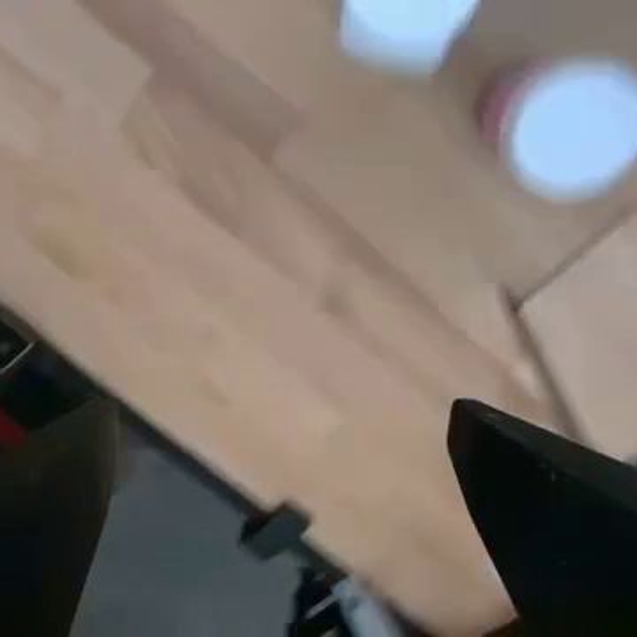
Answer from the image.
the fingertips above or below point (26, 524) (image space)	above
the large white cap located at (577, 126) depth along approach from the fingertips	3.5 in
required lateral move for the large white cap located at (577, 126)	right
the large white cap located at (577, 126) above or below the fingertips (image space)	above
